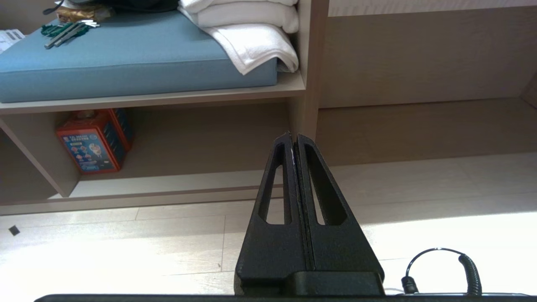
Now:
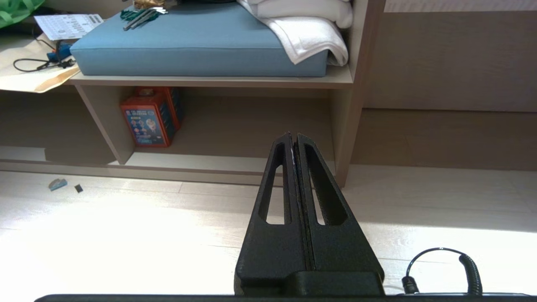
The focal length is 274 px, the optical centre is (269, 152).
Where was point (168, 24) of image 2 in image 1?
[100, 39]
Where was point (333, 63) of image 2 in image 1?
[283, 70]
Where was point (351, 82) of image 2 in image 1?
[304, 88]
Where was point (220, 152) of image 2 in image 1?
[177, 171]
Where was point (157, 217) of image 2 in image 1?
[112, 251]
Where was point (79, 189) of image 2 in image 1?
[15, 231]
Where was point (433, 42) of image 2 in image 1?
[379, 40]
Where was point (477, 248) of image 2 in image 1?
[440, 238]
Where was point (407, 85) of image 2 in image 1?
[360, 83]
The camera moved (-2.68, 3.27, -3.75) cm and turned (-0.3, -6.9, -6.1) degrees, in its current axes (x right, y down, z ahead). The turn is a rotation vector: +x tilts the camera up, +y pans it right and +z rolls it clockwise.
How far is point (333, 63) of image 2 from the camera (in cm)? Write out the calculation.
Match in image 1: (283, 70)
Lens distortion: small
With the camera's turn undone = (283, 70) rotated by (0.3, 6.9, 6.1) degrees = (325, 71)
Disparity in x = 325 − 333 = -8 px, too small to triangulate
Estimated depth ≈ 74.0 cm
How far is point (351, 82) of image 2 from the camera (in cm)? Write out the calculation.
Match in image 1: (304, 88)
Lens distortion: small
With the camera's turn undone = (304, 88) rotated by (0.3, 6.9, 6.1) degrees = (345, 91)
Disparity in y = 91 − 82 = 9 px, too small to triangulate
Estimated depth ≈ 70.7 cm
